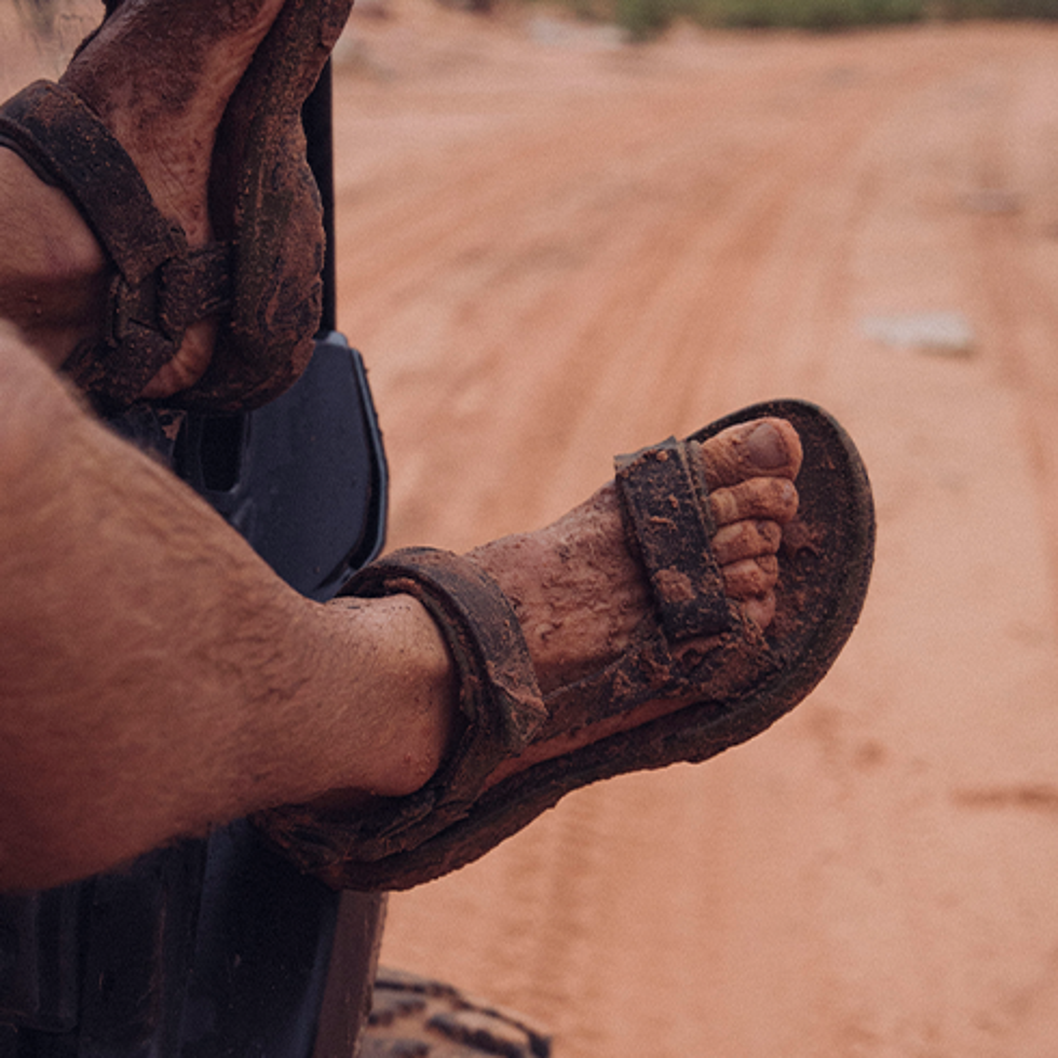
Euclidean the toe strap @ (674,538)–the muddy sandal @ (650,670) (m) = 0.06
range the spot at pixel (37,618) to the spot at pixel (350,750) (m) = 0.13
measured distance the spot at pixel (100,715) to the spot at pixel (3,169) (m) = 0.25
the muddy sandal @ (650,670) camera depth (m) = 0.69
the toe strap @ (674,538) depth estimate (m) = 0.71
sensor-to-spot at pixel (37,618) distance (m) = 0.49
